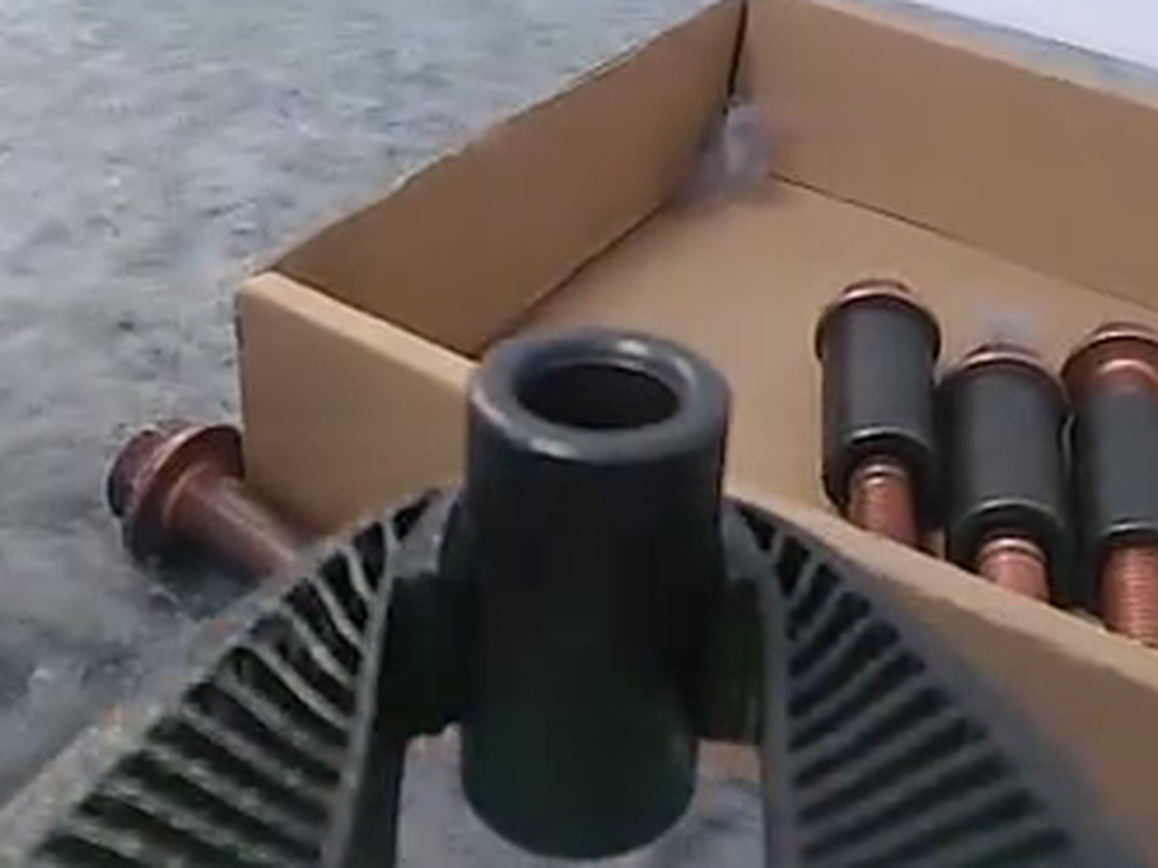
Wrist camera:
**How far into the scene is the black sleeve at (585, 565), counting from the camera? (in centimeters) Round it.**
10

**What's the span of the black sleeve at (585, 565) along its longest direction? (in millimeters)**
38

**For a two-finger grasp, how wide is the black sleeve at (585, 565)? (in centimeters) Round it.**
2

